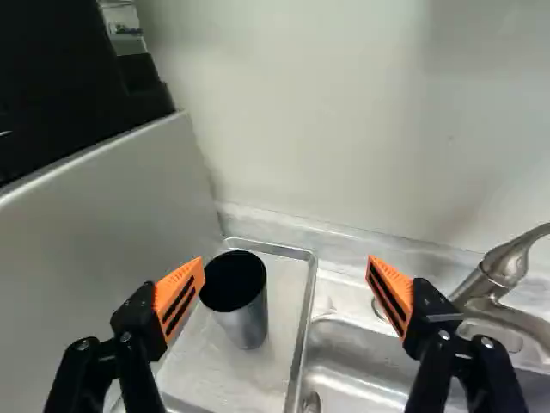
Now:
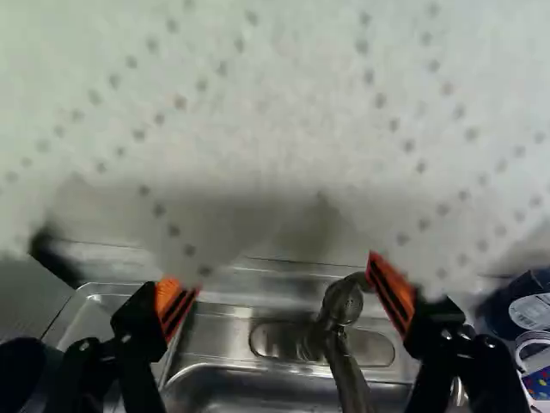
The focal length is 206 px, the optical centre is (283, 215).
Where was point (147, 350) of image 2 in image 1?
on the gripper
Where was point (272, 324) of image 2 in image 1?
hidden
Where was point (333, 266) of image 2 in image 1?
[461, 250]
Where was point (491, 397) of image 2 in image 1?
on the gripper
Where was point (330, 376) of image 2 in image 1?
hidden
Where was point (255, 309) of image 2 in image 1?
hidden
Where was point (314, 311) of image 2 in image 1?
hidden
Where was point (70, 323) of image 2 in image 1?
hidden
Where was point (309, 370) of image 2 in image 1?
hidden
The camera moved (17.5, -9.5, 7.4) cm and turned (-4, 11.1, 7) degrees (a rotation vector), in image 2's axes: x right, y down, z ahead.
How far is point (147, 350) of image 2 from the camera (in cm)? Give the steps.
In image 1: it moves with the camera, so can't triangulate
Estimated depth ≈ 11.0 cm
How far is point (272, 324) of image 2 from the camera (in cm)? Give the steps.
In image 1: hidden, so can't triangulate
Estimated depth ≈ 38.9 cm
